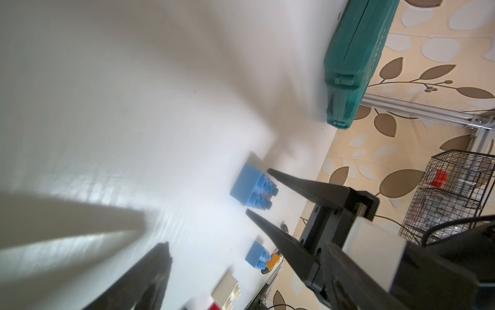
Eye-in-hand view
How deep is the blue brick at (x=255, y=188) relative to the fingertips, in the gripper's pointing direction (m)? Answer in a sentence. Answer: In the pointing direction, the distance still to close between the jaws and the blue brick at (x=255, y=188) is 0.063m.
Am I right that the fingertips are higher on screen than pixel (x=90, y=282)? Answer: Yes.
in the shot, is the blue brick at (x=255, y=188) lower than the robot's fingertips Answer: No.
